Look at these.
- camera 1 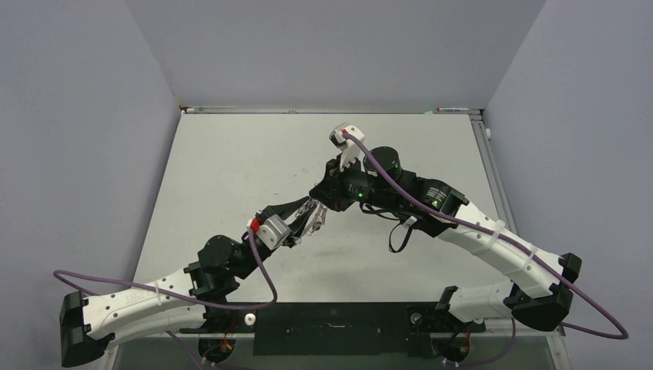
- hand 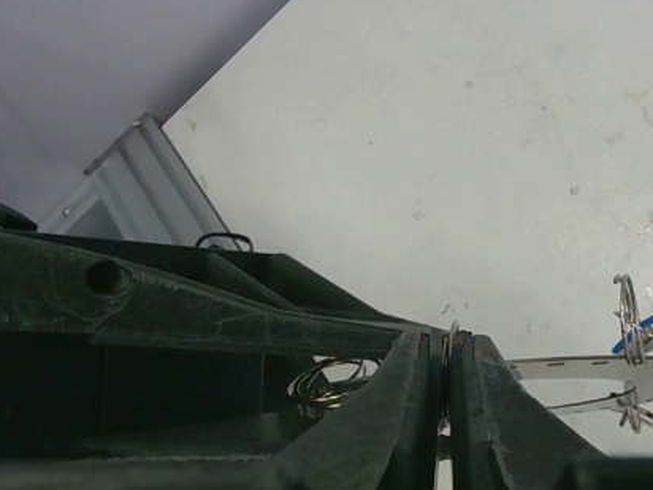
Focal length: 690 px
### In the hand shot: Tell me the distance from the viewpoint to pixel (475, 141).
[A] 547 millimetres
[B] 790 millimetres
A

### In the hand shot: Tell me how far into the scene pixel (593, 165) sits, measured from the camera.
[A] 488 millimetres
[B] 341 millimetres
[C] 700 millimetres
A

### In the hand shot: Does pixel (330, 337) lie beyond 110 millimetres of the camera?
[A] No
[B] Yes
B

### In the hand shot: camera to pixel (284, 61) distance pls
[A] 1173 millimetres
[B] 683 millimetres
B

